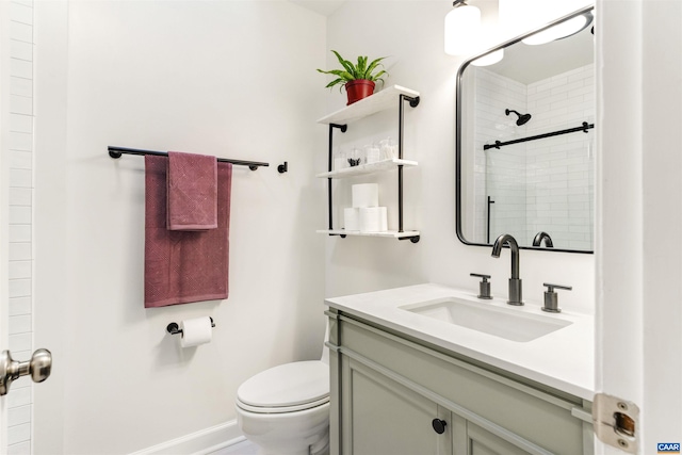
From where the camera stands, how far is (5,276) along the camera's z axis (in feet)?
1.77

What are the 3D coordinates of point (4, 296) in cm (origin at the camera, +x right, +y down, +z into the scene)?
(-53, 11, 54)

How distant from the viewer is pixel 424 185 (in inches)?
61.7

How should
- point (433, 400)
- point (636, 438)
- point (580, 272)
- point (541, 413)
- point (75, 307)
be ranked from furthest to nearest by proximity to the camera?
point (75, 307)
point (580, 272)
point (433, 400)
point (541, 413)
point (636, 438)

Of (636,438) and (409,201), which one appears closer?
(636,438)

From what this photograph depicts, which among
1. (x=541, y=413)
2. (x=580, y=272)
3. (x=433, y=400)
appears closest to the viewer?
(x=541, y=413)

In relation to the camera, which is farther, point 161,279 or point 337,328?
point 161,279

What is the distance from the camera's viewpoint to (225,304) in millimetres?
1865

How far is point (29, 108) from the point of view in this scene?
1374 millimetres

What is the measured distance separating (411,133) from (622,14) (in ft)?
4.33

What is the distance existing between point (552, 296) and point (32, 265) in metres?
1.92

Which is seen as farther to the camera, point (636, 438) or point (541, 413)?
point (541, 413)

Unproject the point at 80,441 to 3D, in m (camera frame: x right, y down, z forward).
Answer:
(-1.14, 0.93, 1.50)

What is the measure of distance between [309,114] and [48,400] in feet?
6.23

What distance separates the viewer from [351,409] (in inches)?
46.1

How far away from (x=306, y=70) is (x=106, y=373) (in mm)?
1947

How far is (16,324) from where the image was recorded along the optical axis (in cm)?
134

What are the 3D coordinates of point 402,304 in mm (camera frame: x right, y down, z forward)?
(209, 261, 1173)

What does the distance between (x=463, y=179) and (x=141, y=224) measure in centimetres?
149

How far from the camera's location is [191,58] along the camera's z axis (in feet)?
5.83

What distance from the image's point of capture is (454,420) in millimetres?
824

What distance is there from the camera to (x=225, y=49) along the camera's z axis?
1876 mm

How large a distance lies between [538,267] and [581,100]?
545 millimetres
